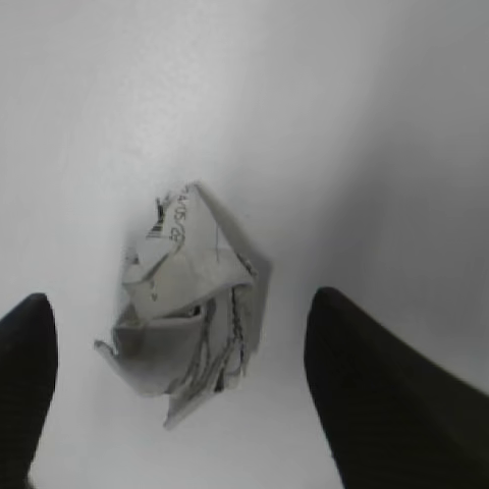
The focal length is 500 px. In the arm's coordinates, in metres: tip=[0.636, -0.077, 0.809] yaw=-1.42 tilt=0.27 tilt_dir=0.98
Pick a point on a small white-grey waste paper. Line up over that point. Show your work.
Small white-grey waste paper: at (179, 333)
Where the gripper would land: (187, 319)
Offset right in the picture: about -0.002 m
Offset up in the picture: about -0.004 m
Picture right, in the arm's axes = (cos(yaw), sin(yaw)) = (cos(-1.42), sin(-1.42)) = (0.150, -0.989)
Picture up, in the arm's axes = (-sin(yaw), cos(yaw)) = (0.989, 0.150)
Move = offset right * picture right + offset up * picture up = -0.002 * (0.150, -0.989) + (-0.004) * (0.989, 0.150) = (-0.004, 0.001) m
Goal = tip + move = (0.636, -0.077) + (-0.004, 0.001) = (0.632, -0.076) m
Distance to move = sqrt((-0.004)^2 + 0.001^2) = 0.004 m
Lined up before the move (within 0.02 m)? 0.004 < 0.02, so yes
